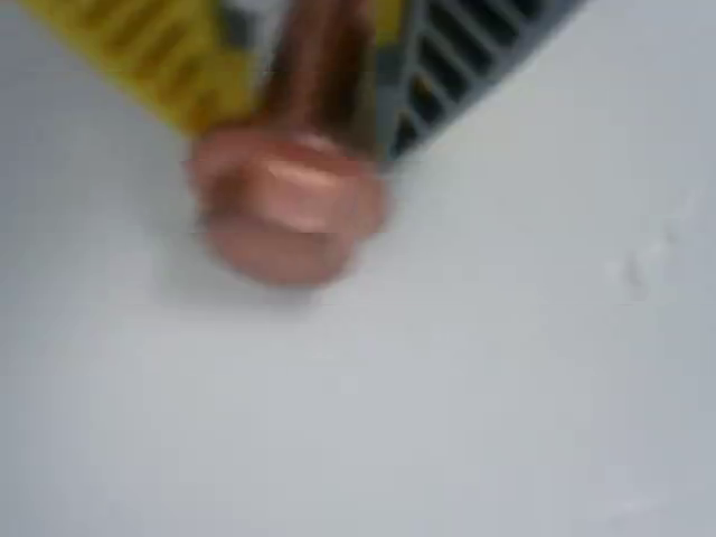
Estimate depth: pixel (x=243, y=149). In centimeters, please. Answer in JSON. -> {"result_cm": 7.8}
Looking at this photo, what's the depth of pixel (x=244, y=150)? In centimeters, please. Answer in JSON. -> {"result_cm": 7.8}
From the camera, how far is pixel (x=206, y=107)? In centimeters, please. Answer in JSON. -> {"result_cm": 8.4}
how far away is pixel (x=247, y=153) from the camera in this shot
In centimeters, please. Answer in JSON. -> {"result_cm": 7.7}
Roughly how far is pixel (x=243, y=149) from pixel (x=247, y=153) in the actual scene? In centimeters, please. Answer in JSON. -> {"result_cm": 0.1}
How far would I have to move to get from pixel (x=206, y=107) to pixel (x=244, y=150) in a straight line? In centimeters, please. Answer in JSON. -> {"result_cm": 1.3}
